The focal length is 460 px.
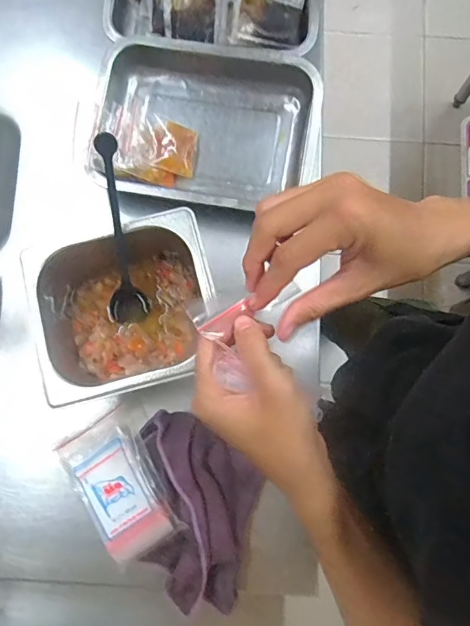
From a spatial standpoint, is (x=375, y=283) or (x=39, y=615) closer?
(x=375, y=283)

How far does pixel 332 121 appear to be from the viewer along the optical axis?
56.19 inches

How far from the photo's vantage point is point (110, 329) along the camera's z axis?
1.622ft

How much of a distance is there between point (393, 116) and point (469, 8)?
48.4 centimetres

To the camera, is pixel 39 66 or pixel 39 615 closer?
pixel 39 615

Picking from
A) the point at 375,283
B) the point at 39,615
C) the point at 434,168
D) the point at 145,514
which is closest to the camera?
the point at 375,283

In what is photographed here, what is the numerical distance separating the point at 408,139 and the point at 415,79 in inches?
9.35

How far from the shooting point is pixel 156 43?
1.769ft

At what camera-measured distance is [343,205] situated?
245mm

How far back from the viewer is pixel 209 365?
0.925ft

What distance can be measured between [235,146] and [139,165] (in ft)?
0.393

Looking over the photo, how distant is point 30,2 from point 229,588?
2.470 feet

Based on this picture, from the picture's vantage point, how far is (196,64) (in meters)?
0.549

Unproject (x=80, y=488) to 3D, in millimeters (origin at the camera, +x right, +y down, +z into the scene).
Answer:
(-164, 187, 485)

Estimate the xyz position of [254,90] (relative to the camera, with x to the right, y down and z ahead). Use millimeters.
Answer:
(24, -273, 561)

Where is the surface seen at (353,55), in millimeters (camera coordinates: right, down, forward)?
(385, -838, 1491)

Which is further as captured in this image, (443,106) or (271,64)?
(443,106)

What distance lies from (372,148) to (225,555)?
133.2cm

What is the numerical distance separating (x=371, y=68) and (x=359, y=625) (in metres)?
1.605

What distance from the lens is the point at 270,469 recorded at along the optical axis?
0.267m

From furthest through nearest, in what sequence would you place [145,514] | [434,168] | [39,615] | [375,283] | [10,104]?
[434,168]
[10,104]
[39,615]
[145,514]
[375,283]

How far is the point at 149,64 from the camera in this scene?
0.556 m

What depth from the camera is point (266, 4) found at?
0.555 metres
